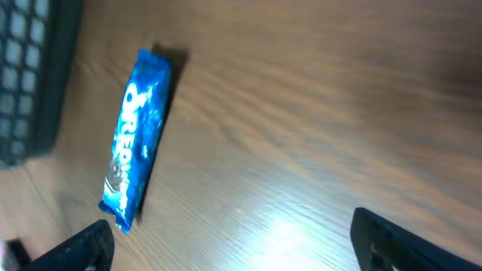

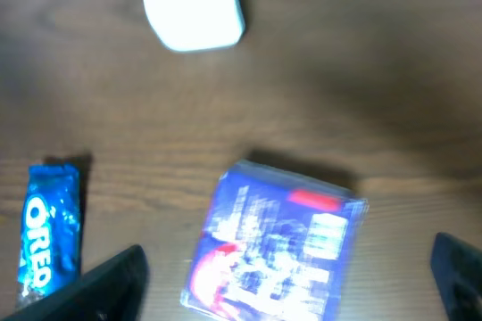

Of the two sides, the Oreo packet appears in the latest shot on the left.
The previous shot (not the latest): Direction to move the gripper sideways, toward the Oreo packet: left.
